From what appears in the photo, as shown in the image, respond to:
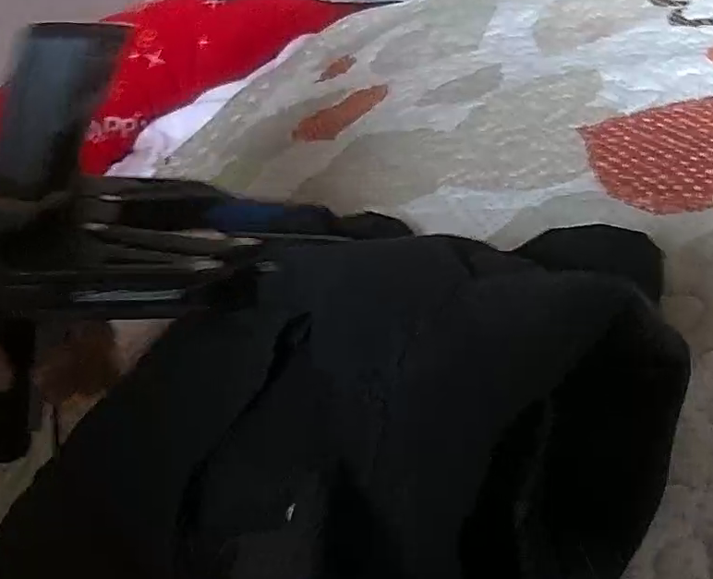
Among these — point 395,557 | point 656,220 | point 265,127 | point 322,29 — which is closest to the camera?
point 395,557

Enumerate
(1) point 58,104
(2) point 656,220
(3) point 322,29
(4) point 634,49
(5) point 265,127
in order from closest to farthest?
(1) point 58,104
(2) point 656,220
(4) point 634,49
(5) point 265,127
(3) point 322,29

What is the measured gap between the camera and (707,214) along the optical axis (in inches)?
7.11

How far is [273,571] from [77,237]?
6.13 inches

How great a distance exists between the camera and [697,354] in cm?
14.5

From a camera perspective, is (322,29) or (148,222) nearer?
(148,222)

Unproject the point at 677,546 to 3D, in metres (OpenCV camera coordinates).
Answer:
(0.076, 0.060, 0.110)

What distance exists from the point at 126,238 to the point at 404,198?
150mm

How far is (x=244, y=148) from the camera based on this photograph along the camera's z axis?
0.531 metres

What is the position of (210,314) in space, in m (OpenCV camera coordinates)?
(-0.049, 0.008, 0.186)

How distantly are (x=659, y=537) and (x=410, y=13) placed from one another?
623 mm

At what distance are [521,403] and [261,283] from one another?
4.11 inches

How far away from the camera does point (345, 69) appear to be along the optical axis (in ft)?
1.816

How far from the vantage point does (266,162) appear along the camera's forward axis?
0.460 metres

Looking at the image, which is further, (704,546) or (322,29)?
(322,29)

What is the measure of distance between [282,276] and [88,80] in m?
0.099

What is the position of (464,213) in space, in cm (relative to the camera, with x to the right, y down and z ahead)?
(4.9, -3.5, 26.0)

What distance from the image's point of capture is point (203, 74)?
841mm

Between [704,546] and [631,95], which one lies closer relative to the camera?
[704,546]

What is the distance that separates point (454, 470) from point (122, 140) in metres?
0.921

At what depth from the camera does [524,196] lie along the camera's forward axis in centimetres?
24.7

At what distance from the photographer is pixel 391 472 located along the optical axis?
0.111 m

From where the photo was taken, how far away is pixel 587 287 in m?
0.104
